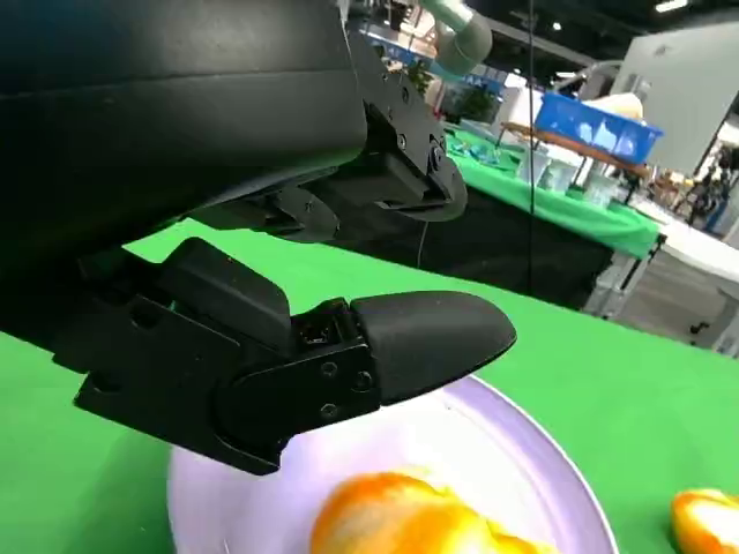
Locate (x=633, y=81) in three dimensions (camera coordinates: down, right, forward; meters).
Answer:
(-0.580, 0.753, 1.316)

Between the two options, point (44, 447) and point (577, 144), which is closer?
point (44, 447)

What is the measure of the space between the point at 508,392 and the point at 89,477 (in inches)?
10.29

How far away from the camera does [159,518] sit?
0.558 feet

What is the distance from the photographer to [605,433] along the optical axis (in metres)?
0.32

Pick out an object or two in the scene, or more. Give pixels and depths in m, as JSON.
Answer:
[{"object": "bread", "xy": [404, 521], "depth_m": 0.137}, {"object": "plate", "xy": [508, 451], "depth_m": 0.254}]

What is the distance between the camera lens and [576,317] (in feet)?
1.73

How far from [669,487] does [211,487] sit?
27.7cm

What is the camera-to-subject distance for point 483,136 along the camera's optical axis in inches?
61.01

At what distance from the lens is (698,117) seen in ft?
3.48

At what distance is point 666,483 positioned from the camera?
28.9 centimetres

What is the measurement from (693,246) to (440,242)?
0.67 meters

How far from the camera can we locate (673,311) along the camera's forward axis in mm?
3341

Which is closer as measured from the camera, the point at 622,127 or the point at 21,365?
the point at 21,365

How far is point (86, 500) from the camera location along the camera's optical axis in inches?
6.60

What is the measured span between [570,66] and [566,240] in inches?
220.99

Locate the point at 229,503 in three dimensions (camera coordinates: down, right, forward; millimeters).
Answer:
(91, -59, 181)
